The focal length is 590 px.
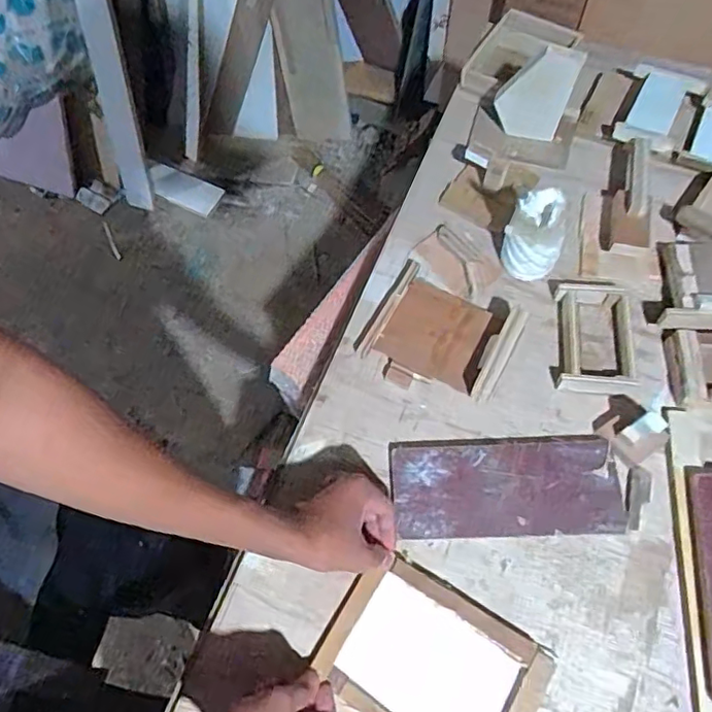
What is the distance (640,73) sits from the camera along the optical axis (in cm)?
76.5

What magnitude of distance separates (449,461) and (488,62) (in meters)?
0.629

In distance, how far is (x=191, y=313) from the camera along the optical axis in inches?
64.64

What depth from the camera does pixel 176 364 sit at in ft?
4.988

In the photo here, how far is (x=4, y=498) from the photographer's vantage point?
0.417 m

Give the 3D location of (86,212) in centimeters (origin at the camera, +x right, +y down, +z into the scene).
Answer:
(-81.8, -43.5, 175.7)

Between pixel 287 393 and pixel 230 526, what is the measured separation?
32.8 cm

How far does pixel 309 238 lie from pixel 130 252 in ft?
1.792

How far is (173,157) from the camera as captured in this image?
185.5 cm

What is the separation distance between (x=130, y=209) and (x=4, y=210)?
0.375 m

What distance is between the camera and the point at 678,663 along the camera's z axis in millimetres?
543

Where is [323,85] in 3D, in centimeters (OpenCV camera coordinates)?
(-9.9, -80.5, 171.8)

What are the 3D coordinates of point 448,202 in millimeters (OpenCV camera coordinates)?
(121, -201, 765)

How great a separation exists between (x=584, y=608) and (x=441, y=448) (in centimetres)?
19.6

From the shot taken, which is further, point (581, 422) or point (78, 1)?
point (78, 1)

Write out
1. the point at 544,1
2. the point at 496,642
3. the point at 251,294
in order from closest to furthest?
1. the point at 496,642
2. the point at 544,1
3. the point at 251,294

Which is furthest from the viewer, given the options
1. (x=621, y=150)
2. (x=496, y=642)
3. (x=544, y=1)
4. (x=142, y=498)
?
(x=544, y=1)

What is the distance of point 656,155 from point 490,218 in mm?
227

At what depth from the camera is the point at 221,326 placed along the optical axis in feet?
5.053

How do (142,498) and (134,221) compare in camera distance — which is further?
(134,221)

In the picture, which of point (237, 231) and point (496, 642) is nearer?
point (496, 642)

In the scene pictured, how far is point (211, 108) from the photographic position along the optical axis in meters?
1.820

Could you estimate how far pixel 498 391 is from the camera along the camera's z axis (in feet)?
2.114
